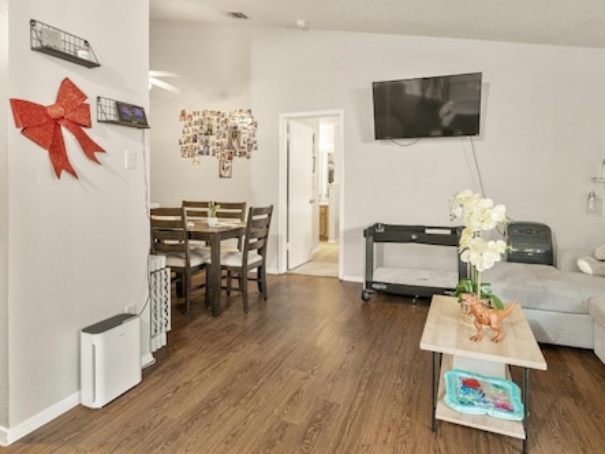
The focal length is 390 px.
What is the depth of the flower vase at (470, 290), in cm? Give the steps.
Edge pixels: (468, 264), (469, 320)
Physical size ≈ 29.6 cm
Size in the image = √((469 - 468)² + (320 - 264)²) = 56 px
Depth = focal length × physical size / size in the image = 390 × 29.6 / 56 = 206.1 cm
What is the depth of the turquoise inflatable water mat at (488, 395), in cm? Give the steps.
Edge pixels: (444, 389), (522, 402)
Physical size ≈ 37.4 cm
Size in the image = √((522 - 444)² + (402 - 389)²) = 79 px
Depth = focal length × physical size / size in the image = 390 × 37.4 / 79 = 184.6 cm
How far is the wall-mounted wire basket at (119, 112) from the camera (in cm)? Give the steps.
Edge pixels: (96, 108), (147, 117)
Physical size ≈ 29.9 cm
Size in the image = √((147 - 96)² + (117 - 108)²) = 52 px
Depth = focal length × physical size / size in the image = 390 × 29.9 / 52 = 224.2 cm
